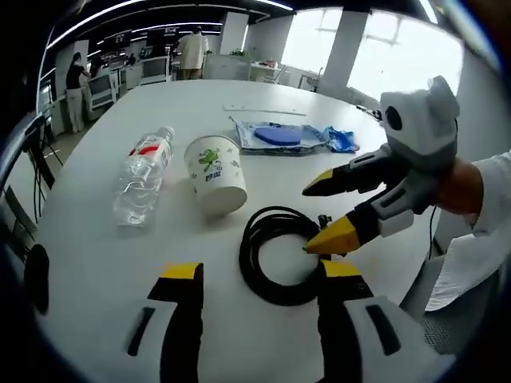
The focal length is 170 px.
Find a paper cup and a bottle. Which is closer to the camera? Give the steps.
Paper cup: pixel (211, 157), depth ≈ 17.6 cm
Bottle: pixel (140, 173), depth ≈ 15.3 cm
Compare the depths: 15.3 < 17.6
Closer to the camera: bottle
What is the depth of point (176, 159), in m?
0.251
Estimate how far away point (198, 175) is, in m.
0.170
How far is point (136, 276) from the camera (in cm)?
11.7
